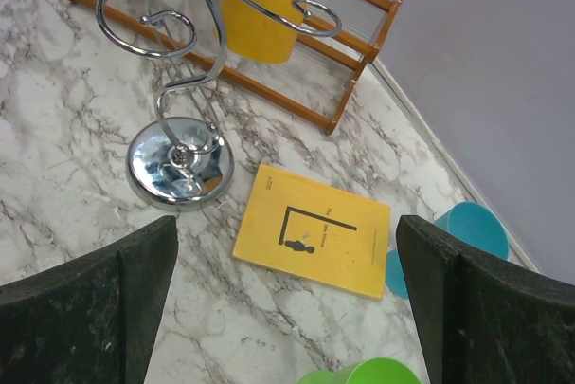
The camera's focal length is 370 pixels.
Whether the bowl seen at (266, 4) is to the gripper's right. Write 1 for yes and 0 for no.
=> 0
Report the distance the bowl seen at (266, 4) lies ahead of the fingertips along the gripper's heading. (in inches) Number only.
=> 9.8
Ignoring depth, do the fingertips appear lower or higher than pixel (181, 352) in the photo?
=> higher
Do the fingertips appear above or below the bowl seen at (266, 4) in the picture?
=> below
